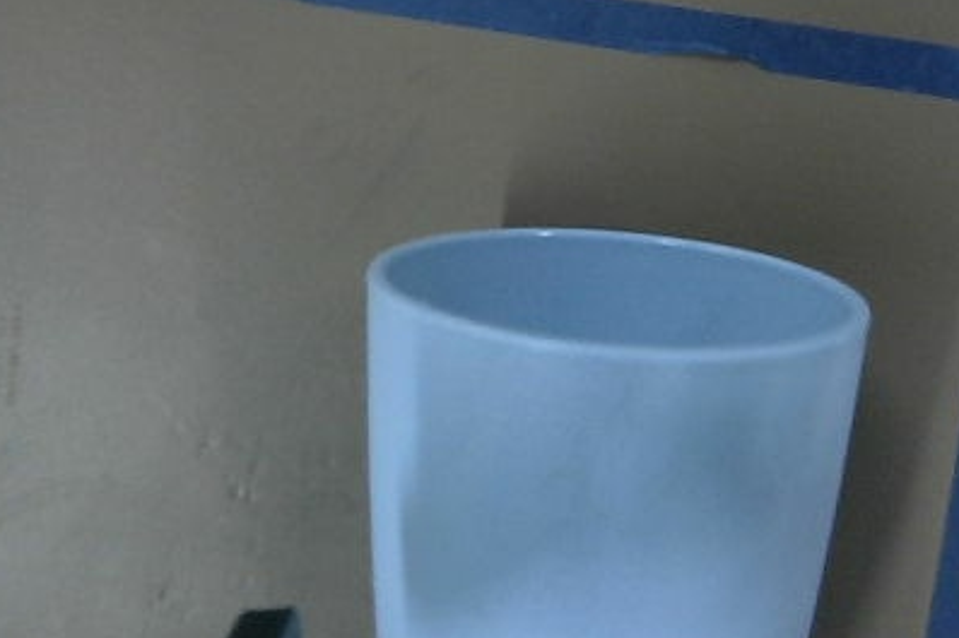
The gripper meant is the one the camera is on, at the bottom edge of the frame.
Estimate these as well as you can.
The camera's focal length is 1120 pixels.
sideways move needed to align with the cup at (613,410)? Left: 4 mm
